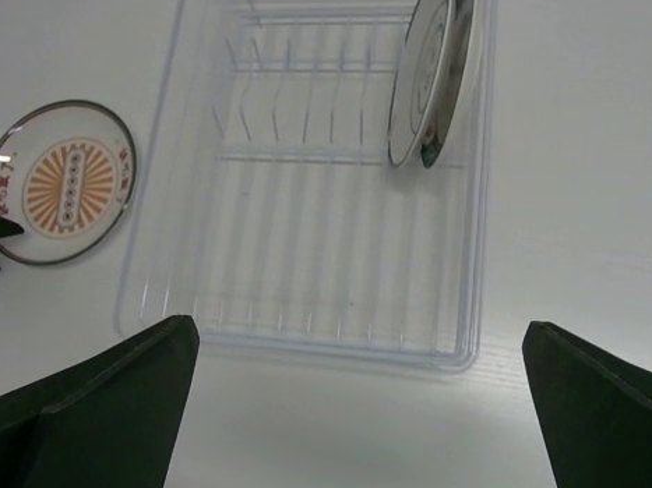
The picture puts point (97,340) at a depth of 59.4 cm.
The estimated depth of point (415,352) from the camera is 52.1 cm.
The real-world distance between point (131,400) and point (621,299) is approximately 49.0 cm.
